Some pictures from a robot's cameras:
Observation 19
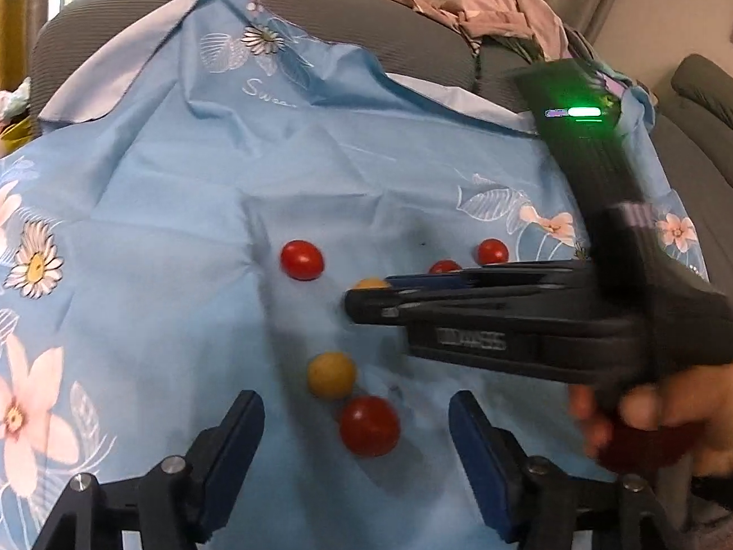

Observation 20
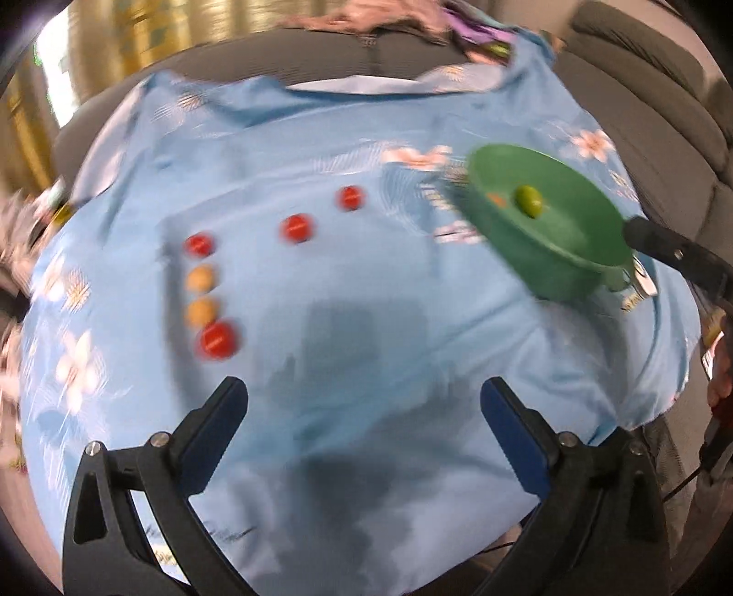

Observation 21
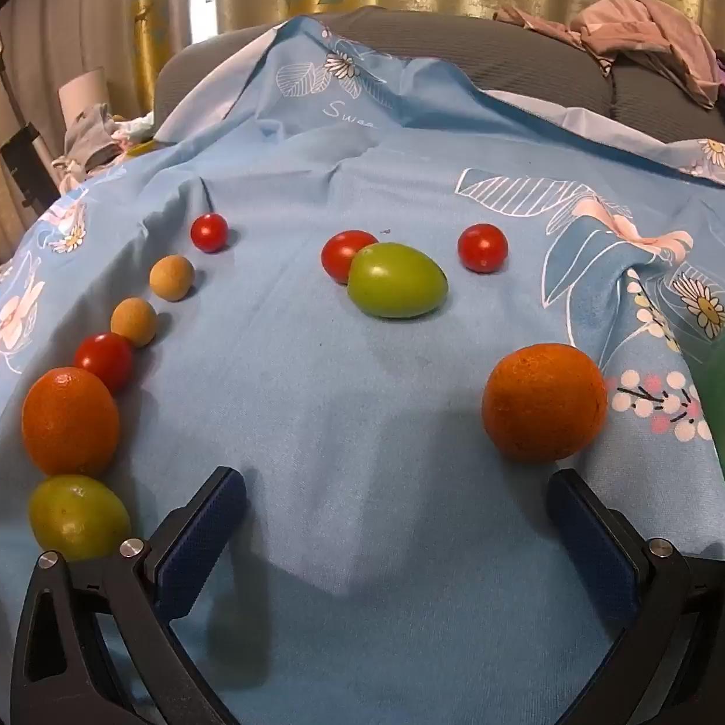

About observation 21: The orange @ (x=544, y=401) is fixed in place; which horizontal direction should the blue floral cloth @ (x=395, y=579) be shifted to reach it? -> right
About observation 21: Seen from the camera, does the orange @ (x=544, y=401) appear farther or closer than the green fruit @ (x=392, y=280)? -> closer
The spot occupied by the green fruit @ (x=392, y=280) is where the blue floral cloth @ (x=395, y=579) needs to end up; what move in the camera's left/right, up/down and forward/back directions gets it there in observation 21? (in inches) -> left by 0.1, up by 3.8, forward by 2.0
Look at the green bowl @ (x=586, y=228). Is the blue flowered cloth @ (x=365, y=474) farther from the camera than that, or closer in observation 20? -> closer
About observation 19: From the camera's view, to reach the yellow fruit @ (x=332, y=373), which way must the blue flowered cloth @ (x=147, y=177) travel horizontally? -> right
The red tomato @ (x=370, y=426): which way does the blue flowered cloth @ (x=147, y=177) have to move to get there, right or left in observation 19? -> right
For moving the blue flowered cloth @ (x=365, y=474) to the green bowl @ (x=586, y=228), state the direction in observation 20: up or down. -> up
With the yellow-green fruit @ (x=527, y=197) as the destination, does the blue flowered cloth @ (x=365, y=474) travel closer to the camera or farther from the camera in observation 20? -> farther
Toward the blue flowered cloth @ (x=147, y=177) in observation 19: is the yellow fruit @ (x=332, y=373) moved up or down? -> up
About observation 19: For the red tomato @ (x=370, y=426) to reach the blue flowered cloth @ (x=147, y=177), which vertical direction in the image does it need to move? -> up
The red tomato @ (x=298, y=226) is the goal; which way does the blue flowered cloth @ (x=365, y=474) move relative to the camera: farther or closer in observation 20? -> farther
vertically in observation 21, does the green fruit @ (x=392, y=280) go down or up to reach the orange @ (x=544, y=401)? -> down
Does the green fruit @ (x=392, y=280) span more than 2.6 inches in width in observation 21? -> no
